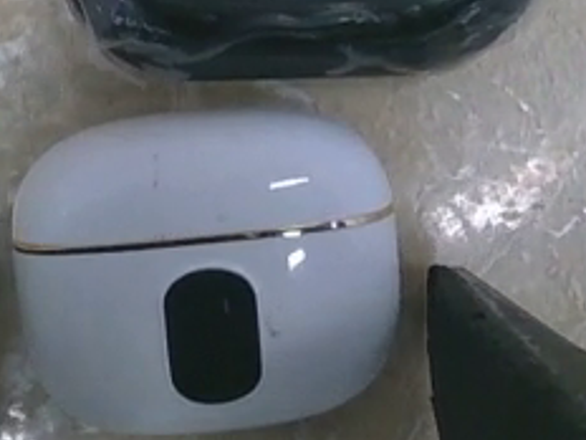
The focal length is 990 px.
What's the actual width across the white case?
Around 2.0 in.
What's the depth to the white case?
Around 5.1 in.
